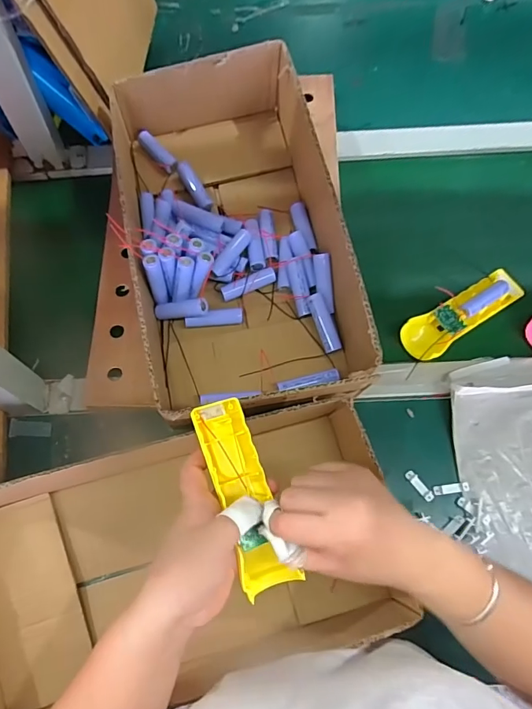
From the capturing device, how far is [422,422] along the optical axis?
1.675ft

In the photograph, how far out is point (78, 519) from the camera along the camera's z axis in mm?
422

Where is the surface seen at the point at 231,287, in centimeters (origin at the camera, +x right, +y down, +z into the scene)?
(-4.3, -7.2, 50.6)

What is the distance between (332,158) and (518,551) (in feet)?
1.670

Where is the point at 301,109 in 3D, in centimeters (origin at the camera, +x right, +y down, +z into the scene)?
(3.3, -26.3, 51.9)

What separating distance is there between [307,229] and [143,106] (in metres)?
0.256

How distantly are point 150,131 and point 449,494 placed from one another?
570 mm

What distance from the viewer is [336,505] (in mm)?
293

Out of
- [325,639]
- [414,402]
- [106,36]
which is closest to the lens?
[325,639]

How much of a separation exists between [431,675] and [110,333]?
44.2 centimetres

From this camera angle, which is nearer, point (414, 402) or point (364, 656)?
point (364, 656)

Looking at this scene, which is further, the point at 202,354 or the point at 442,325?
the point at 442,325

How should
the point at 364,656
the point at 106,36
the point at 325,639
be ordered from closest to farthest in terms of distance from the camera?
the point at 364,656
the point at 325,639
the point at 106,36

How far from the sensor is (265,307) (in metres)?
0.519

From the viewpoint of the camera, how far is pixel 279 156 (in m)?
0.584

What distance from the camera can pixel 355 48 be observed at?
72.0cm

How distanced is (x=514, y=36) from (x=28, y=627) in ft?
3.296

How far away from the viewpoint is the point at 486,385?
54.2 centimetres

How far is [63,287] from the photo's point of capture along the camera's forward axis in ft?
2.298

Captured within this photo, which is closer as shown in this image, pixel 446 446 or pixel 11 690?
pixel 11 690

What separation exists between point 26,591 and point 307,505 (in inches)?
12.18

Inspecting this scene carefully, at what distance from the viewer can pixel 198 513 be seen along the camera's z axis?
0.303 m

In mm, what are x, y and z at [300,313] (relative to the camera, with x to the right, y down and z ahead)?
(35, -42, 505)
